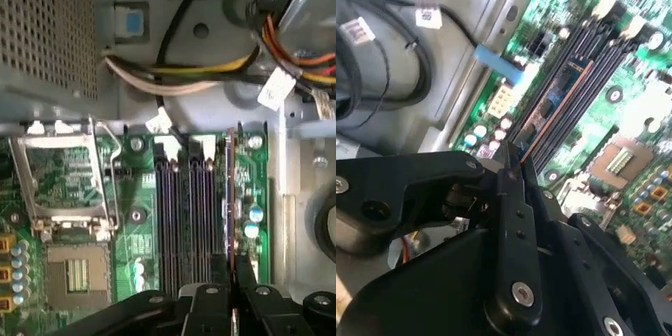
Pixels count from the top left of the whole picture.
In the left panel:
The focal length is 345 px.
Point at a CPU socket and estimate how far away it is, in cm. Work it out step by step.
Position in the image: (75, 267)
Edge pixels: (46, 277), (109, 275)
Apparent size = √((109 - 46)² + (277 - 275)²) = 63 px
True size ≈ 3.9 cm
Distance from the camera = focal length · true size / apparent size = 345 · 3.9 / 63 = 21.4 cm
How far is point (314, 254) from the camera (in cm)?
22.8
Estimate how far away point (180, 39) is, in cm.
21.6
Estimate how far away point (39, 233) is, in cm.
20.8
